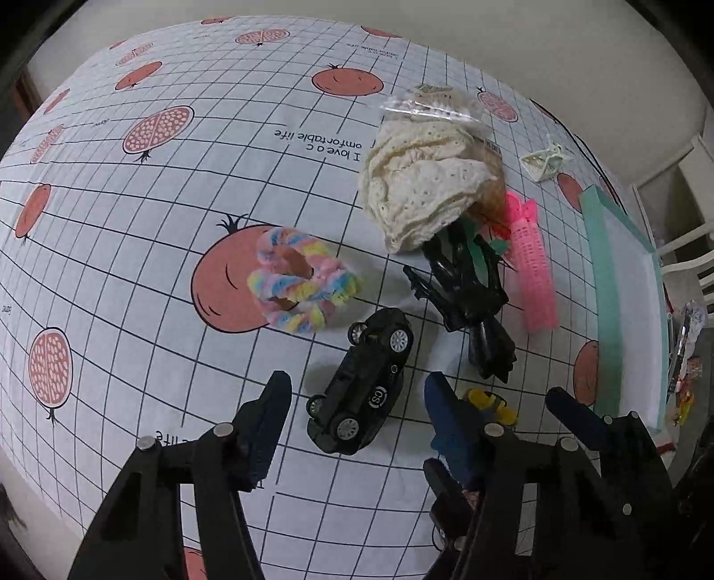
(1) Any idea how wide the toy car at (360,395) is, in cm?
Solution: 3.1
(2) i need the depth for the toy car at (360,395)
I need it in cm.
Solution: 11.0
